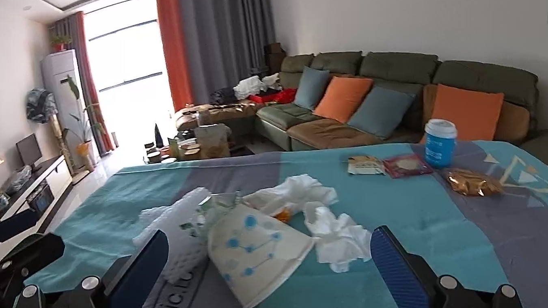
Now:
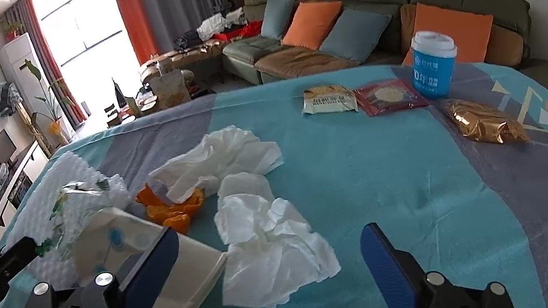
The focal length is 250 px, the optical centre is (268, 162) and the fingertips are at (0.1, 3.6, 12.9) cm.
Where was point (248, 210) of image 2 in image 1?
[327, 217]
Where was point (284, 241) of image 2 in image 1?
[344, 239]
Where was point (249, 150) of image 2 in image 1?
[316, 191]
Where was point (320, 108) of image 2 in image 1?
[359, 170]
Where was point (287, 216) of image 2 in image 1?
[347, 224]
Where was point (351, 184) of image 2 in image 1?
[379, 216]
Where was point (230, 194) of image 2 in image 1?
[317, 207]
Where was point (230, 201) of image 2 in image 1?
[317, 210]
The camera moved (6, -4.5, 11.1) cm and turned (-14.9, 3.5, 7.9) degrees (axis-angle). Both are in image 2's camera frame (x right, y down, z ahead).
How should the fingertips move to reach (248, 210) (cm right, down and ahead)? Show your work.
Match in image 1: (327, 217)
Lens distortion: small
With the camera's turn undone = (327, 217) rotated by (14.9, -3.5, -7.9) degrees = (312, 144)
Parallax in y = 144 − 210 = -66 px
Pixels from centre = 144 − 162 = -18 px
Depth = (focal length × move down − pixels from centre × move ahead) / parallax = (250 × (-4.5) − (-18) × 11.1) / (-66) = (-1125 − (-199.8)) / (-66) = -925.2 / (-66) = 14.0 cm
Right of the camera = (x − centre x) × depth / focal length = (248 − 268) × 14.0 / 250 = -1.1 cm
Down from the camera = (y − centre y) × depth / focal length = (210 − 162) × 14.0 / 250 = 2.7 cm
Offset = (right, down, depth) − fingertips = (-1.1, 2.7, 14.0) − (0.1, 3.6, 12.9) = (-1.2, -0.9, 1.1) cm
Would the fingertips close on that exact spot? maybe
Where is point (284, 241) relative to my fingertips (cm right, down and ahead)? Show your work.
Match in image 1: (344, 239)
Lens distortion: small
With the camera's turn undone = (344, 239) rotated by (14.9, -3.5, -7.9) degrees = (330, 162)
Parallax in y = 162 − 241 = -79 px
Pixels from centre = 162 − 162 = 0 px
Depth = (focal length × move down − pixels from centre × move ahead) / parallax = (250 × (-4.5) − 0 × 11.1) / (-79) = (-1125 − 0) / (-79) = -1125 / (-79) = 14.2 cm
Right of the camera = (x − centre x) × depth / focal length = (284 − 268) × 14.2 / 250 = 0.9 cm
Down from the camera = (y − centre y) × depth / focal length = (241 − 162) × 14.2 / 250 = 4.5 cm
Offset = (right, down, depth) − fingertips = (0.9, 4.5, 14.2) − (0.1, 3.6, 12.9) = (0.8, 0.9, 1.3) cm
Would the fingertips close on that exact spot? maybe
